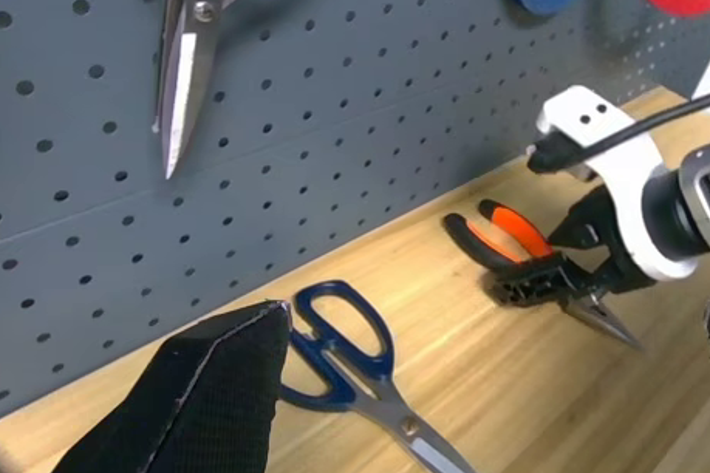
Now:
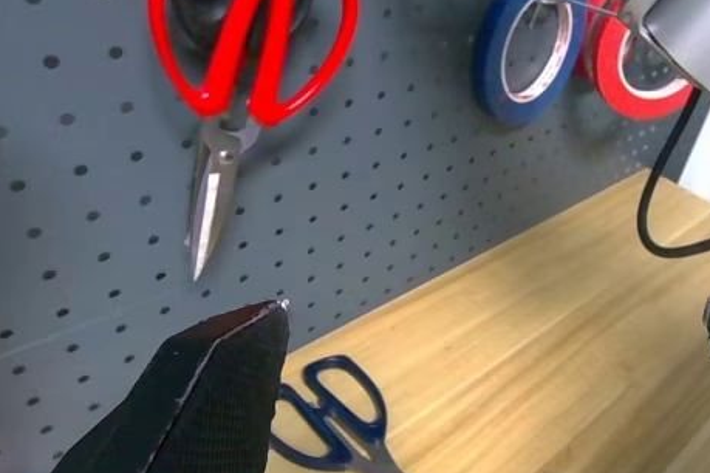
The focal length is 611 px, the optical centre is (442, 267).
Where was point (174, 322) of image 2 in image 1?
[140, 236]
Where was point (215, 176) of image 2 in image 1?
[191, 39]
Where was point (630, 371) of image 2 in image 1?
[658, 302]
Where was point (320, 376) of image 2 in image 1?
[315, 303]
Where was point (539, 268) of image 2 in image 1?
[553, 188]
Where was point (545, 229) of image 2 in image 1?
hidden
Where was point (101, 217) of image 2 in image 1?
[37, 90]
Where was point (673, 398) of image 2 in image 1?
[705, 331]
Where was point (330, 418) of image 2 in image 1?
[328, 351]
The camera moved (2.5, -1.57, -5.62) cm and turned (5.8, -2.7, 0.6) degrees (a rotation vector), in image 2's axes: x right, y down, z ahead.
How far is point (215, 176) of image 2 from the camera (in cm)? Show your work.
Same point in image 1: (191, 39)
Lens distortion: small
With the camera's turn undone = (191, 39) rotated by (-5.8, 2.7, -0.6) degrees = (229, 113)
Parallax in y = 113 - 176 = -63 px
Pixels from centre = 113 - 267 = -154 px
Depth = (focal length · move down - pixels from centre · move ahead) / parallax = (611 · (-1.57) - (-154) · (-5.62)) / (-63) = (-959.27 - 865.48) / (-63) = -1824.75 / (-63) = 29.0 cm
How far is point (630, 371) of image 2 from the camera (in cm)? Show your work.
Same point in image 1: (658, 302)
Lens distortion: small
With the camera's turn undone = (658, 302) rotated by (-5.8, 2.7, -0.6) degrees = (694, 363)
Parallax in x = 694 - 630 = 64 px
Pixels from centre = 694 - 442 = 252 px
Depth = (focal length · move right - pixels from centre · move ahead) / parallax = (611 · 2.5 - 252 · (-5.62)) / 64 = (1527.5 - (-1416.24)) / 64 = 2943.74 / 64 = 46.0 cm
